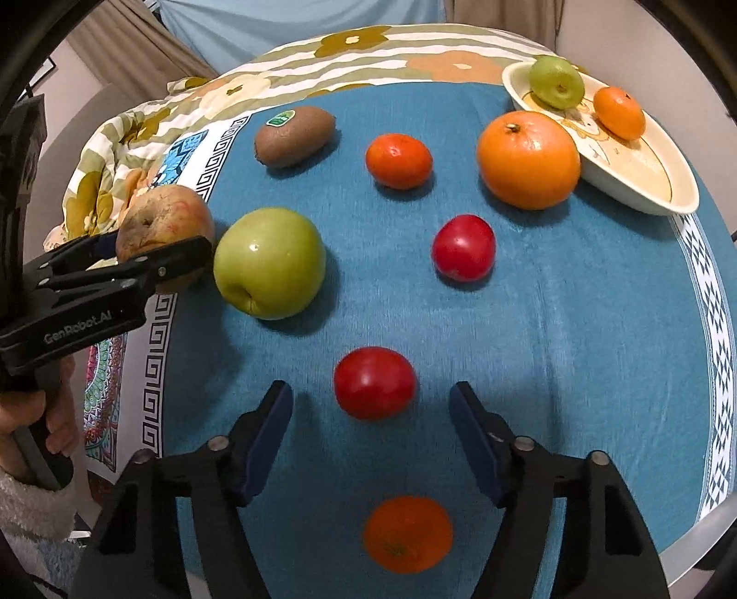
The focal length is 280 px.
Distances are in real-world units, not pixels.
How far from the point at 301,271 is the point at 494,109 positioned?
0.220 meters

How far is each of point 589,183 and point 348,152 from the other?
175 millimetres

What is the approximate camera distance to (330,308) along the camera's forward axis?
14.5 centimetres

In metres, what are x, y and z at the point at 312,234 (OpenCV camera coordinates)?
(-0.026, -0.036, 0.122)

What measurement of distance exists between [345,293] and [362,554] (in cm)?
13.5

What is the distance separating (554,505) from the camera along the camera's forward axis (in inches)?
3.58

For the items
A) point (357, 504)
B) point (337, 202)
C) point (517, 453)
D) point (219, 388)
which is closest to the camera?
point (517, 453)

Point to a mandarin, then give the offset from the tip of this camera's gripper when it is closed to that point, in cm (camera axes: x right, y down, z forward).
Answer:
[407, 534], offset (1.3, 4.5, -4.8)

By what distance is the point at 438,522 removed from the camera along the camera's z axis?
3.37 inches

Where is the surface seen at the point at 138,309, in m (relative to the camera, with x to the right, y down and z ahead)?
(-0.090, -0.002, 0.083)

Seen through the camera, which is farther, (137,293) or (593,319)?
(593,319)

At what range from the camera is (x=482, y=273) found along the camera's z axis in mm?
121

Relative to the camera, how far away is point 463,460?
11.0cm

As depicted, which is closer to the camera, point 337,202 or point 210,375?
point 210,375

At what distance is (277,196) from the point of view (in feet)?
0.589

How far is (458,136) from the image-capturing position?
0.171 meters

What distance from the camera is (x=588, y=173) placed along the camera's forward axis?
4.81 inches

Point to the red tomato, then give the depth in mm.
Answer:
(374, 382), 104 mm

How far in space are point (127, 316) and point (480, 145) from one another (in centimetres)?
18.6
